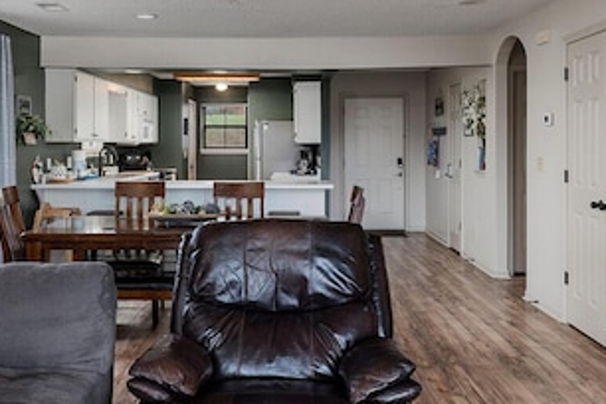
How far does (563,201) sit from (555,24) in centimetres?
135

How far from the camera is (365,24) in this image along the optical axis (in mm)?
6129

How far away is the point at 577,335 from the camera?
15.8 ft

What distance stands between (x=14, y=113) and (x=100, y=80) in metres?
1.53

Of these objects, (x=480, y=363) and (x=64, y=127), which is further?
(x=64, y=127)

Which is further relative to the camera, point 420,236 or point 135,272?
point 420,236

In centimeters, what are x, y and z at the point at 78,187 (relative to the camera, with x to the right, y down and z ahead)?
(-219, -15, 642)

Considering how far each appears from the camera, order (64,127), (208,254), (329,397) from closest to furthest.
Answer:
(329,397) → (208,254) → (64,127)

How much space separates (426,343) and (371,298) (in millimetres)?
1986

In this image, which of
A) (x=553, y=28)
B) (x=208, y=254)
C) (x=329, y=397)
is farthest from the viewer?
(x=553, y=28)

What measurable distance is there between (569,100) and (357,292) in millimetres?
2984

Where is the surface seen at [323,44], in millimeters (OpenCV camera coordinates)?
(210, -1643, 6863)

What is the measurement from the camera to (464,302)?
5.78 metres

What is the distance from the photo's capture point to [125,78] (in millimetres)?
8526

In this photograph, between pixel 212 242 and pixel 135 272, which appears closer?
pixel 212 242

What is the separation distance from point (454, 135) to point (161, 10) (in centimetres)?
422

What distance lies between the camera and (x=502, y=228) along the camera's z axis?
6712 millimetres

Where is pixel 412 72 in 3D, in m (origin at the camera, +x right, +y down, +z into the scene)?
(1.57, -1.87, 9.56)

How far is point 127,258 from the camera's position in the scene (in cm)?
538

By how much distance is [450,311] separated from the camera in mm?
5457

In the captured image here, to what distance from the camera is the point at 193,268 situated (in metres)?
2.77

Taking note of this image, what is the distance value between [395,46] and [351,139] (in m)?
3.03

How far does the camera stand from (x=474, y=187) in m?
7.33
